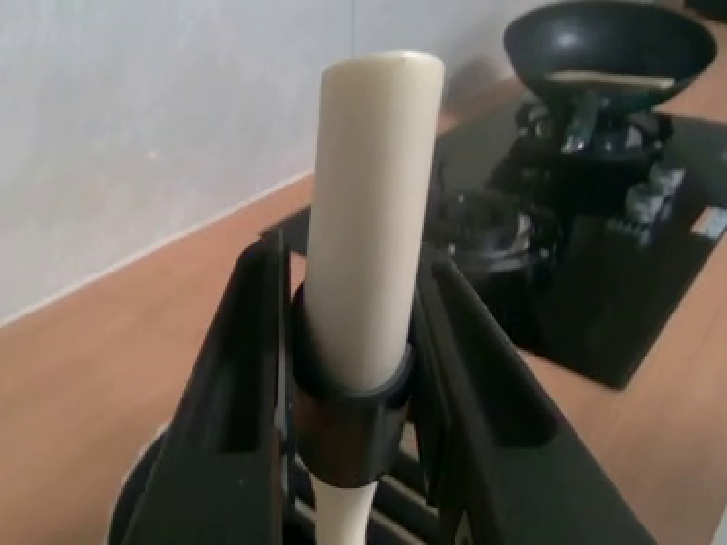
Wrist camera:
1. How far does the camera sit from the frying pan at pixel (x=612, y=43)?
94.7 cm
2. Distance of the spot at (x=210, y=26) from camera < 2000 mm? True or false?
true
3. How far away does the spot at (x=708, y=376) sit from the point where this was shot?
50.2 cm
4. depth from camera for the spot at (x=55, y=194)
60.6 cm
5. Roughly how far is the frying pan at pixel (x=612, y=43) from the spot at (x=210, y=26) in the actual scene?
59.0 cm
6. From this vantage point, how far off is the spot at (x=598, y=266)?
61.5 cm
